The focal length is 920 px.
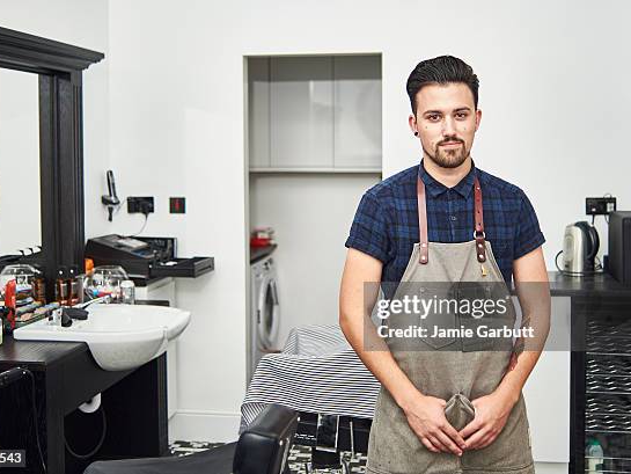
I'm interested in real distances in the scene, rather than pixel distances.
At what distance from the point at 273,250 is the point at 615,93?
2.71 meters

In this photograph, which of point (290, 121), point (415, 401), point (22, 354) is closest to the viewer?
point (415, 401)

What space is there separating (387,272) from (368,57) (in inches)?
149

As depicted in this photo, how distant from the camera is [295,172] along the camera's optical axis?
19.7ft

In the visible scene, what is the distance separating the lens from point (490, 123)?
4.52 m

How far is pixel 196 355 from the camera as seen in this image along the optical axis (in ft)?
16.1

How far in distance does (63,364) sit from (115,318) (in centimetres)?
57

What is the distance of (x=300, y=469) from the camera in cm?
441

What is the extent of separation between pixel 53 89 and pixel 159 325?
4.05 feet

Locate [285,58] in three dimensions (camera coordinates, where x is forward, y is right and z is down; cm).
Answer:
(588, -19, -114)

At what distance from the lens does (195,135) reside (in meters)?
4.82

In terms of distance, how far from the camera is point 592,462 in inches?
159

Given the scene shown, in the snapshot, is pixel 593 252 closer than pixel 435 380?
No

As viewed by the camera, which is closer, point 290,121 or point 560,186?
point 560,186

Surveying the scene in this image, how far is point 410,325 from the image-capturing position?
2.22 metres

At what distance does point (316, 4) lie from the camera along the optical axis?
4677 millimetres

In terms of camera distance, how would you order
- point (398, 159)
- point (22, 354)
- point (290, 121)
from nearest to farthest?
1. point (22, 354)
2. point (398, 159)
3. point (290, 121)

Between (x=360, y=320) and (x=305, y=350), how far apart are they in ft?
4.65

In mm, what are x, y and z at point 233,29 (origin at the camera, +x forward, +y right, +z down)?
(4736, -424, -1070)

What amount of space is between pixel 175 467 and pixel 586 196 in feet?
8.66

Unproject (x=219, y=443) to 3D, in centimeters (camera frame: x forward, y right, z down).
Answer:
(489, -51, 110)

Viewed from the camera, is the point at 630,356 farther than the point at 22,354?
Yes

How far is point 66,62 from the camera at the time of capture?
13.1ft
